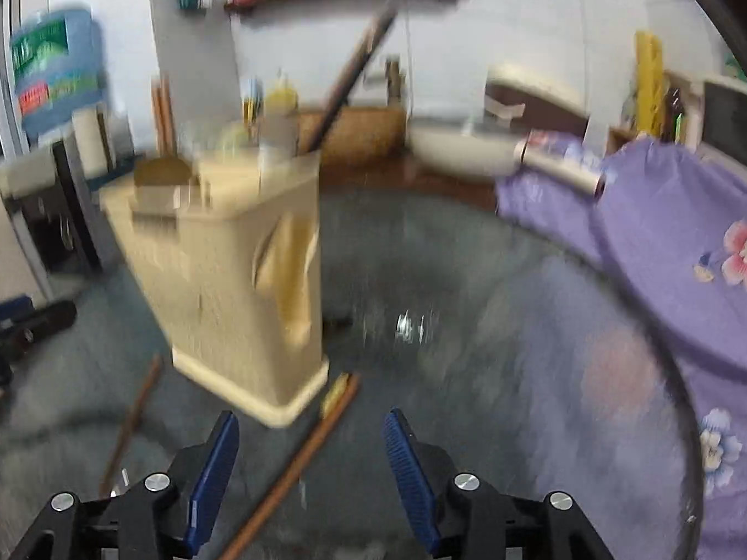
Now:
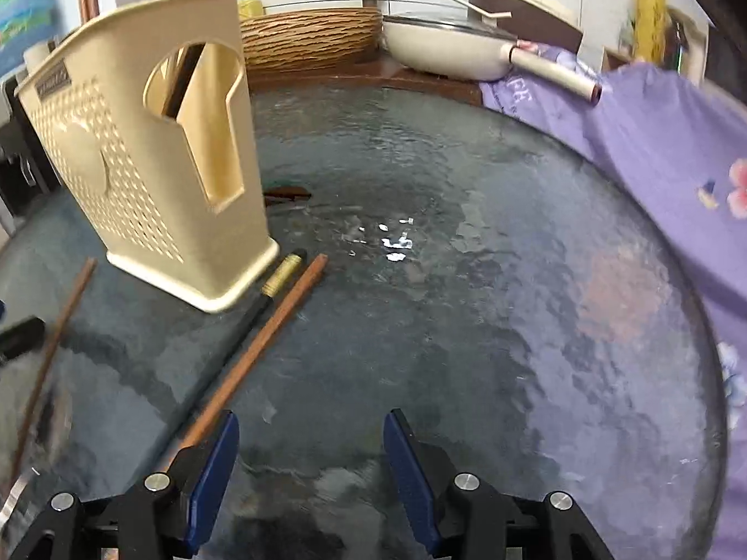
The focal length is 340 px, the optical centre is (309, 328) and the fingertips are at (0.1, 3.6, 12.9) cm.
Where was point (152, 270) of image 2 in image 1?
[220, 383]
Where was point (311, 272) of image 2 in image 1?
[353, 387]
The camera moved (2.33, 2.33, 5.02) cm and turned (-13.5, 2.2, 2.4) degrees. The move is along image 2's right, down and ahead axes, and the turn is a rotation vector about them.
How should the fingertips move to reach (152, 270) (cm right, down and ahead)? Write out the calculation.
Same point in image 1: (220, 383)
Lens distortion: too large to triangulate
Depth by eye ~ 19.9 cm
Right of the camera ~ -10.0 cm
Down from the camera ~ -3.7 cm
From the fingertips = (right, down, depth) - fingertips = (-10.0, -3.7, 19.9) - (0.1, 3.6, 12.9) = (-10.1, -7.3, 7.0) cm
Between the fingers? no
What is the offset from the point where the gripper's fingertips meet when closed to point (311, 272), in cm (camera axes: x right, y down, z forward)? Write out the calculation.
Same point in image 1: (353, 387)
Lens distortion: too large to triangulate
Depth by eye ~ 18.9 cm
Right of the camera = (x - centre x) * depth / focal length = (311 - 309) * 18.9 / 340 = 0.1 cm
Down from the camera = (y - centre y) * depth / focal length = (272 - 328) * 18.9 / 340 = -3.1 cm
From the fingertips = (right, down, depth) - fingertips = (0.1, -3.1, 18.9) - (0.1, 3.6, 12.9) = (0.0, -6.7, 6.0) cm
Between the fingers? no
